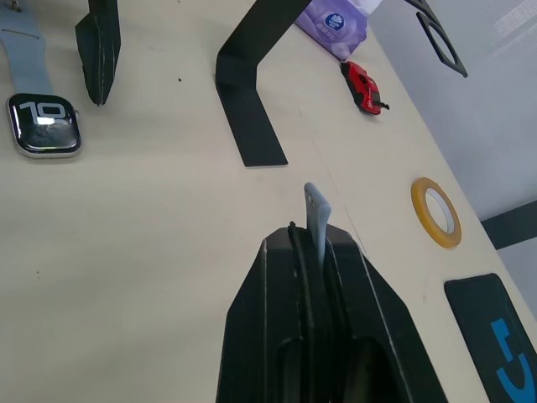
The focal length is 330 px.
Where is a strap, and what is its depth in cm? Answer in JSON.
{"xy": [317, 219], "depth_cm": 7.3}
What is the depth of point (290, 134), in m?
0.362
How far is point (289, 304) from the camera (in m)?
0.062
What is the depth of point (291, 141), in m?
0.357
